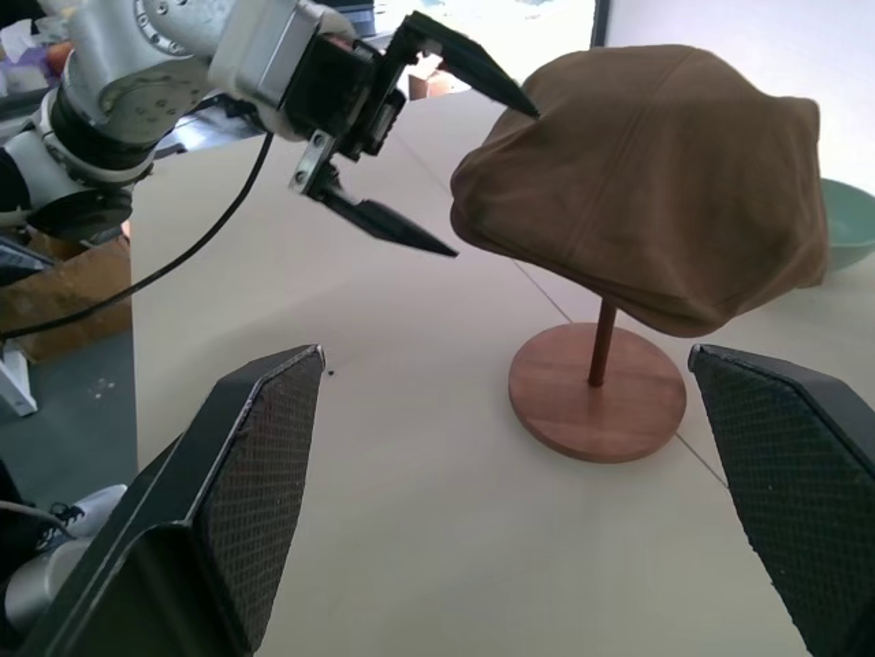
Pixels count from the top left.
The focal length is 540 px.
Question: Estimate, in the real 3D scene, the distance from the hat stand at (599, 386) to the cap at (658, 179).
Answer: 0.193 m

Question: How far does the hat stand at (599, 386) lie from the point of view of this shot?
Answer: 0.414 m

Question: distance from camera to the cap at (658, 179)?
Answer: 0.262 m

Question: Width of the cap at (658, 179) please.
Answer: 0.178 m

